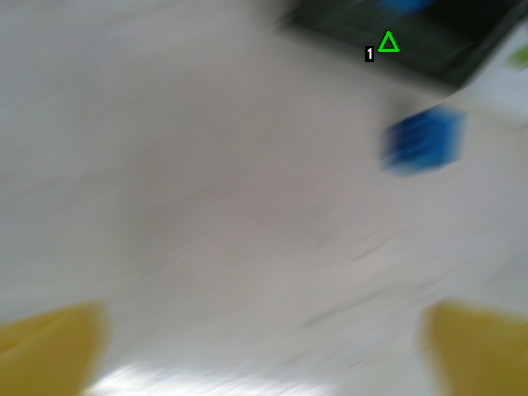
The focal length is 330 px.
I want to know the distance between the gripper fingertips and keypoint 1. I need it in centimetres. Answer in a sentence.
Right now, keypoint 1 is 16 cm from the gripper tips.
